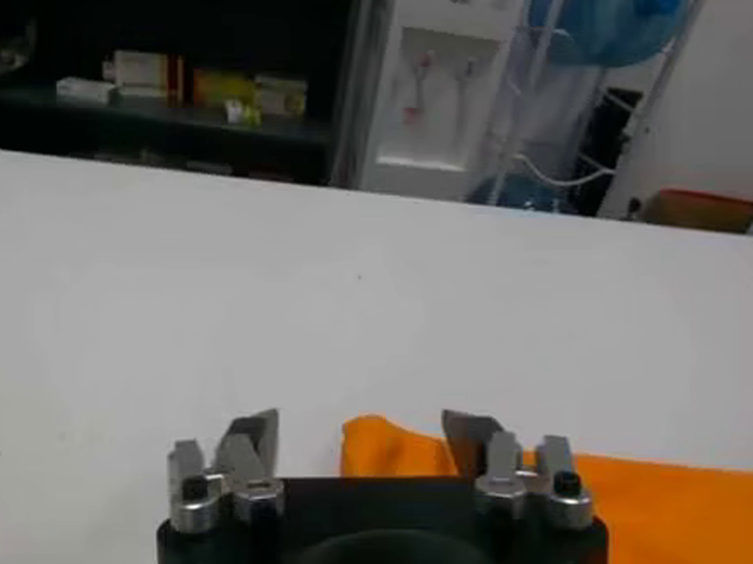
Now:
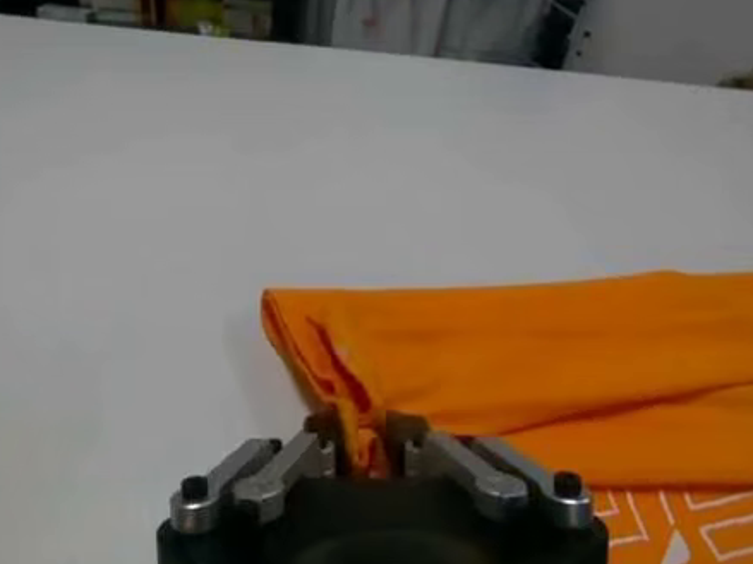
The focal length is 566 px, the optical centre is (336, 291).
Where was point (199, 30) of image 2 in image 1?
[227, 110]
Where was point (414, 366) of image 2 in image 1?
out of view
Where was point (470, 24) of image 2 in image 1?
[521, 112]
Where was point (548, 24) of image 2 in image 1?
[599, 115]
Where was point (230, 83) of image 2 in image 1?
[271, 272]
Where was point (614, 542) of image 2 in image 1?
out of view
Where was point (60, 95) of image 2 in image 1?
[2, 308]
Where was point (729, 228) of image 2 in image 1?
out of view
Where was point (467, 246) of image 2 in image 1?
out of view
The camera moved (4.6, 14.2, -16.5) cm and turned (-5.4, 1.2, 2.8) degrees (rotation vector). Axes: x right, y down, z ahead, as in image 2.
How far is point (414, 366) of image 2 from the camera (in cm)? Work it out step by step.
Match in image 1: out of view, so can't triangulate
Estimated depth ≈ 26.1 cm
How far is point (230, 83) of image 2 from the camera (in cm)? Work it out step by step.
Match in image 1: (271, 272)
Lens distortion: small
Corrected for the turn = (271, 272) rotated by (5.4, -1.2, -2.8) degrees = (256, 222)
Parallax in y = 222 - 83 = 139 px
Pixels from centre = 222 - 291 = -69 px
Depth = (focal length × move down - pixels from centre × move ahead) / parallax = (566 × 14.2 - (-69) × (-16.5)) / 139 = (8037.2 - 1138.5) / 139 = 6898.7 / 139 = 49.6 cm
